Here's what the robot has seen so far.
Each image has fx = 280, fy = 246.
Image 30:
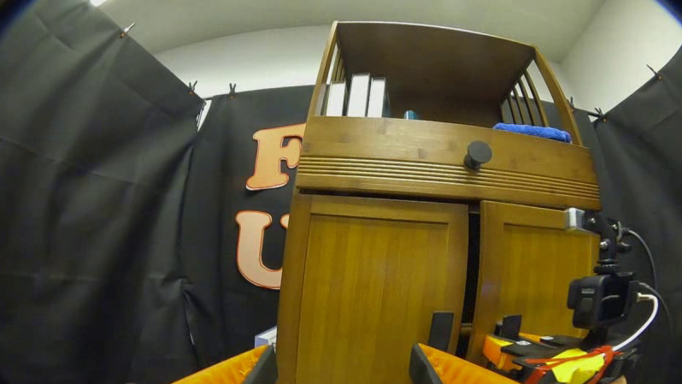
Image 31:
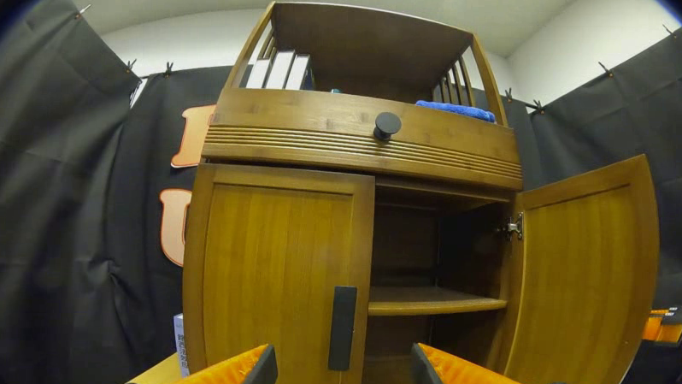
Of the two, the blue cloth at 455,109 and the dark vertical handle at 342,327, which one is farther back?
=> That's the blue cloth.
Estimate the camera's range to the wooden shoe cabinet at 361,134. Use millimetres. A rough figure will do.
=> Looks like 422 mm.
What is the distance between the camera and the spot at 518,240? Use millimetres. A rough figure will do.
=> About 392 mm.
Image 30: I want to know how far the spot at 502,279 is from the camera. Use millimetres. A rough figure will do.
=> It's roughly 295 mm from the lens.
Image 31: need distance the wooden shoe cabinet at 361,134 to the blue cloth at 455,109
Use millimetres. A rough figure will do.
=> It comes to 221 mm.
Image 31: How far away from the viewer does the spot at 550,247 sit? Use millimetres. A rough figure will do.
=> 317 mm from the camera.
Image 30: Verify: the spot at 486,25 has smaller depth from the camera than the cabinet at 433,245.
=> No.
